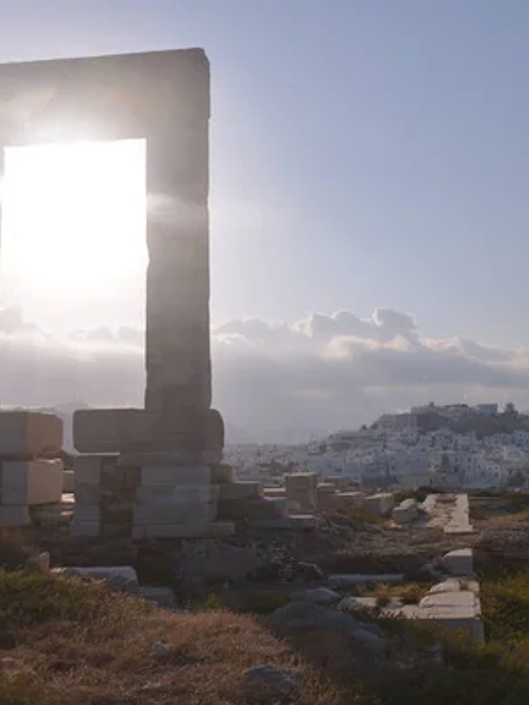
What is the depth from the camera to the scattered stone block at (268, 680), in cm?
566.4
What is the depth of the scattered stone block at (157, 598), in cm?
985.9
